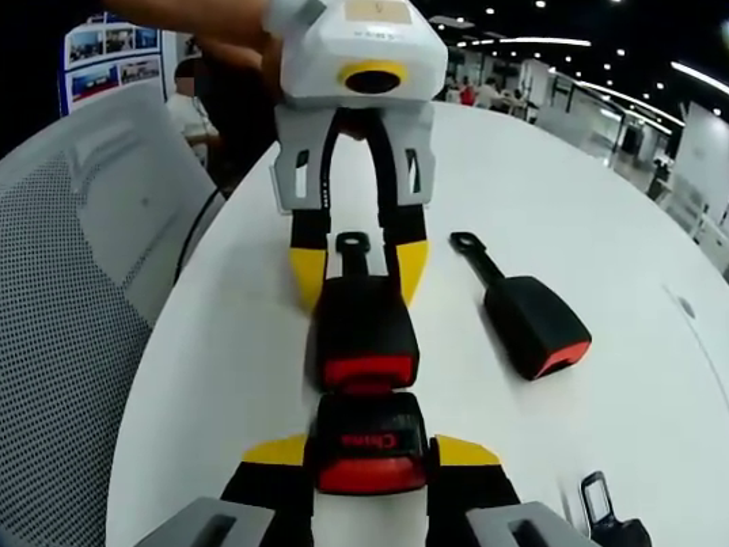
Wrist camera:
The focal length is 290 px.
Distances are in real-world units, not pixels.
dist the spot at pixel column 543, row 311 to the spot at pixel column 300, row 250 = 0.16 m
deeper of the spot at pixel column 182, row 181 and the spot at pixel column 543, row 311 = The spot at pixel column 182, row 181
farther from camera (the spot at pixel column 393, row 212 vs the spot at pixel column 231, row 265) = The spot at pixel column 231, row 265
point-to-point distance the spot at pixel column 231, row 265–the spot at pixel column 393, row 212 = 0.15 m
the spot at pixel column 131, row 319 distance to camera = 0.26 m
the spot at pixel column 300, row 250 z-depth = 0.17 m
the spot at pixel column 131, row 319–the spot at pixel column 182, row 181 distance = 0.18 m
